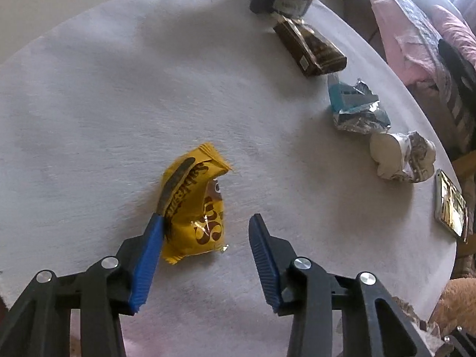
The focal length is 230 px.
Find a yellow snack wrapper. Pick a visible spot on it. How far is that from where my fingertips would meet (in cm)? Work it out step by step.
Where the fingertips would meet: pixel (207, 223), depth ~ 13.1 cm
Yellow snack wrapper: pixel (191, 204), depth ~ 11.9 cm
Ahead = object depth - fingertip depth = 11.9 - 13.1 = -1.2 cm
Right of the fingertips ~ -0.8 cm
Down from the fingertips ~ -1.3 cm
Straight-line distance = sqrt(ahead**2 + right**2 + down**2) = sqrt((-1.2)**2 + (-0.8)**2 + (-1.3)**2) = 1.9 cm
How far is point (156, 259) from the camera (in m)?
0.098
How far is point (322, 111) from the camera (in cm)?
19.2
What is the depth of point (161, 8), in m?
0.215
